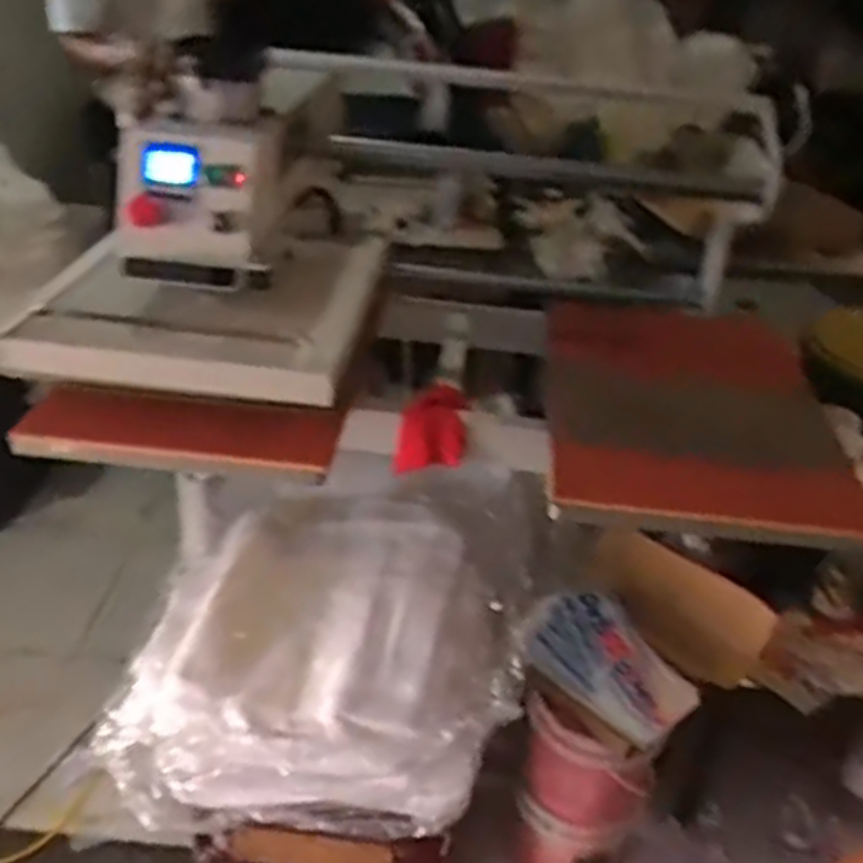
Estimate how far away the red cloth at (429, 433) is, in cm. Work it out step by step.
Endpoints: (436, 380), (436, 465)
True span ≈ 13.2 cm
Apparent span = 465 − 380 = 85 px
Focal length ≈ 900 px
Distance from the camera = focal length × true span ÷ apparent span = 900 × 13.2 ÷ 85 = 139.8 cm
